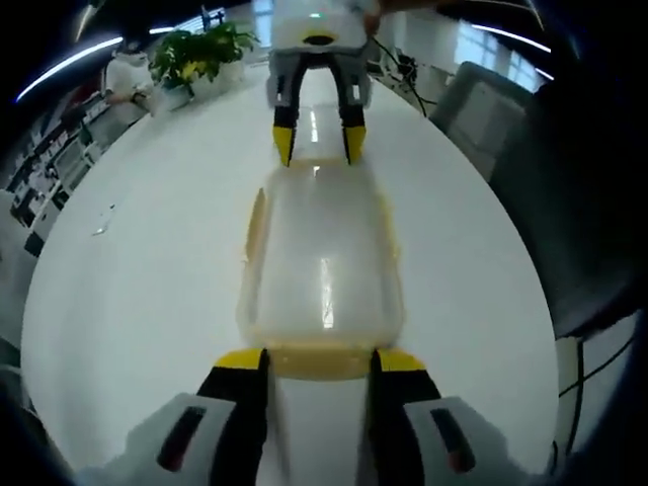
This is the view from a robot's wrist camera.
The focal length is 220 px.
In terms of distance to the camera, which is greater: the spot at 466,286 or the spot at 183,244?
the spot at 183,244

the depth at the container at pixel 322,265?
15.8 centimeters

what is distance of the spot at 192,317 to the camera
13.7 centimeters

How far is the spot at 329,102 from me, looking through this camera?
36.3 centimeters

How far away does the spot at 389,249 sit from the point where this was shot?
16.3 centimeters

